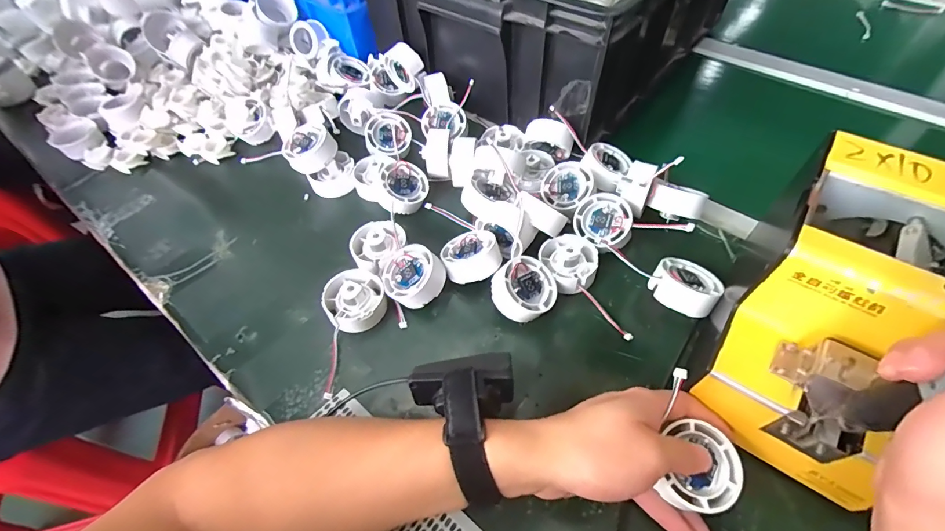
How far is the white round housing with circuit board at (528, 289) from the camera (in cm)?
37.1
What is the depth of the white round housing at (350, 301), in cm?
38.0
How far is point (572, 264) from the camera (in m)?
0.383
